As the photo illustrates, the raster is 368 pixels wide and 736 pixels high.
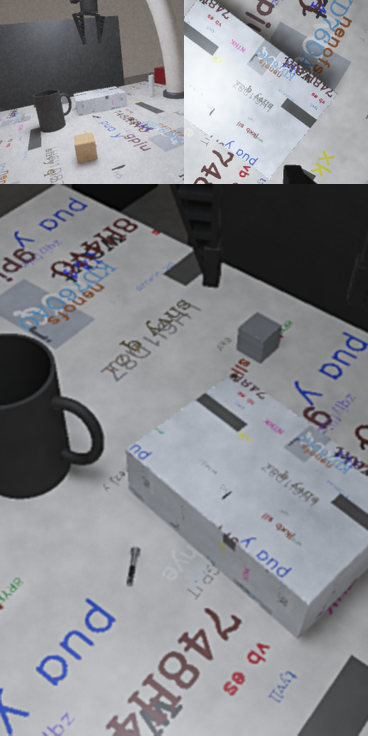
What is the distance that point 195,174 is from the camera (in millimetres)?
392

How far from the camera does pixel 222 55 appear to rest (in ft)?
1.044

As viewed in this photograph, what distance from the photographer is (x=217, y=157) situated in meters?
0.392

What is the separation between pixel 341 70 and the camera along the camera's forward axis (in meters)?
0.391

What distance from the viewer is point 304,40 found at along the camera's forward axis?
1.246 feet

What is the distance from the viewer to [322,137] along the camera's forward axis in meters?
0.403

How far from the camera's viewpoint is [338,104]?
0.398 meters
